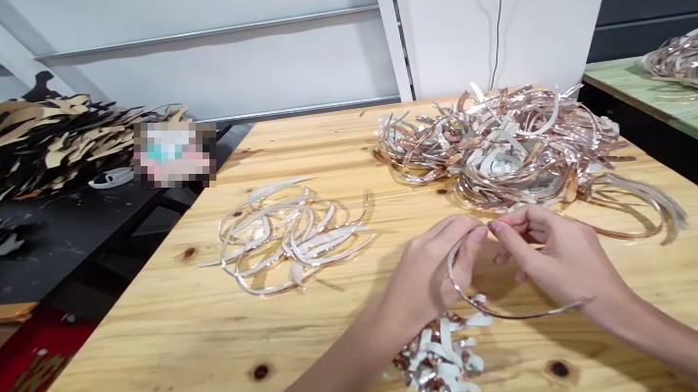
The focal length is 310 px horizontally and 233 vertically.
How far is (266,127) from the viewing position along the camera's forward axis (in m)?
0.82

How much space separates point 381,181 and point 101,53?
0.88 metres

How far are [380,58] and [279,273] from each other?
637 millimetres

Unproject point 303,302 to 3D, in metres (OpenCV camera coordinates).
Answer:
(-0.047, 0.154, 0.410)

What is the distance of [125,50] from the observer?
79.4 centimetres

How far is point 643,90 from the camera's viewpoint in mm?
530

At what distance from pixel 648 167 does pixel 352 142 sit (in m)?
0.52

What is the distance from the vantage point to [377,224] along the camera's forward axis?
18.30 inches

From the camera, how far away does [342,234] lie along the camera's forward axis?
461 millimetres

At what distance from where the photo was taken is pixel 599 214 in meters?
0.38

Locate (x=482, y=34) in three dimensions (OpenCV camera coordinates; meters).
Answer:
(0.301, -0.487, 0.589)

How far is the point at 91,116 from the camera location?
0.79 m

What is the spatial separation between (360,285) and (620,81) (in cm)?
79.0

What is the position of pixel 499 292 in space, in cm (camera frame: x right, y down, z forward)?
(17.5, 14.7, 38.5)

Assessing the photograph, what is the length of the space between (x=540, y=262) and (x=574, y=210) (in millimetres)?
200

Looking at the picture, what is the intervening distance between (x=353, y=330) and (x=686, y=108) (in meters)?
0.72

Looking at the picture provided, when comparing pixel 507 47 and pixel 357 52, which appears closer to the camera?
pixel 507 47

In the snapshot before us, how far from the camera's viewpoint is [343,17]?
0.63 meters

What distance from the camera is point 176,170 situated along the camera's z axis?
703mm
